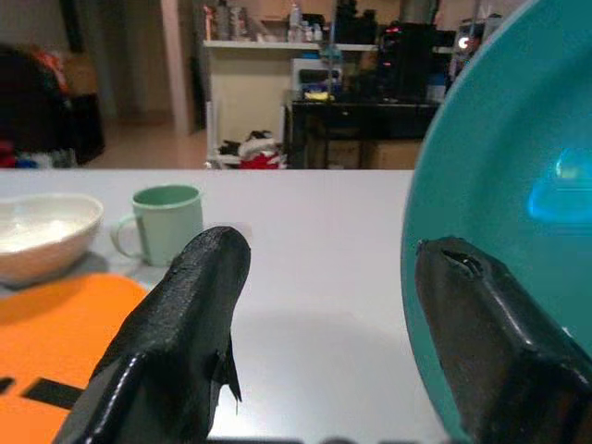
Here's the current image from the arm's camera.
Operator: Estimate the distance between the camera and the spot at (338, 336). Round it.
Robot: 34 centimeters
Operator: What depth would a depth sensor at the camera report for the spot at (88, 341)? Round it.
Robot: 33 centimeters
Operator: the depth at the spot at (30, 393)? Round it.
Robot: 28 centimeters
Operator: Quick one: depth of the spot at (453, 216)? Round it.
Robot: 15 centimeters
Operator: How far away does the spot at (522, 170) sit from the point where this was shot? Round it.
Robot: 14 centimeters
